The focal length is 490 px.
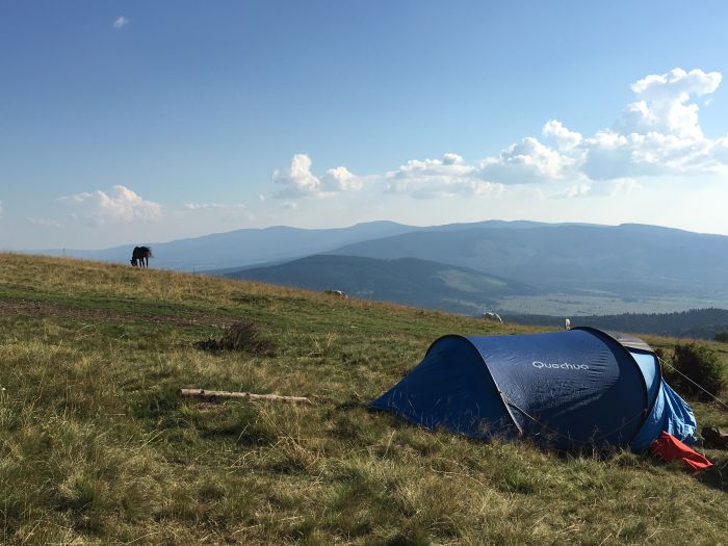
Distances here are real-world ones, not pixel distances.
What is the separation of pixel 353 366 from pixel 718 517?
8916mm

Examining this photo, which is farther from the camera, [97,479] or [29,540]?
[97,479]

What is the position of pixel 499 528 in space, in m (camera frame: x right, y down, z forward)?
(1.41, 2.66, 5.07)

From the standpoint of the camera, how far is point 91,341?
1292 centimetres

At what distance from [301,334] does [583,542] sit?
13.9 meters

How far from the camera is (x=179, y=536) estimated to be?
4.61 meters

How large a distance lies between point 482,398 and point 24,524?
23.8 ft

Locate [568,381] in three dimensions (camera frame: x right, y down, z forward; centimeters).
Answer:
(409, 216, 976)

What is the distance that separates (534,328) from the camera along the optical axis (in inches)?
1678

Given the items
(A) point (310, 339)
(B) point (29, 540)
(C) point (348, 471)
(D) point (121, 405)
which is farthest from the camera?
(A) point (310, 339)

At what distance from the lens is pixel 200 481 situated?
5.72m

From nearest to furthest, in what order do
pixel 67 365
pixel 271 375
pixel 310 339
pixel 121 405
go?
pixel 121 405 < pixel 67 365 < pixel 271 375 < pixel 310 339

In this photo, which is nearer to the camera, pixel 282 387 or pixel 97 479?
pixel 97 479

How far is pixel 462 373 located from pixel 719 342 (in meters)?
48.6

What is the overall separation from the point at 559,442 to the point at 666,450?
2.04 metres

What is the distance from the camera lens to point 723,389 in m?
15.2

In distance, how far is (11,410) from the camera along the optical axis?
7059mm

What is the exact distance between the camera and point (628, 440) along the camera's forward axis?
31.4 ft

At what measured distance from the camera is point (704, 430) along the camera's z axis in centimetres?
1059

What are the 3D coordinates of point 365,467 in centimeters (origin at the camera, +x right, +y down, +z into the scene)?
(2, 251, 630)

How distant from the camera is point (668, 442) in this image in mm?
9352

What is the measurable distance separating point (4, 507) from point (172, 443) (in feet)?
8.43

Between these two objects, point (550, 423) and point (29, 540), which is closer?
point (29, 540)
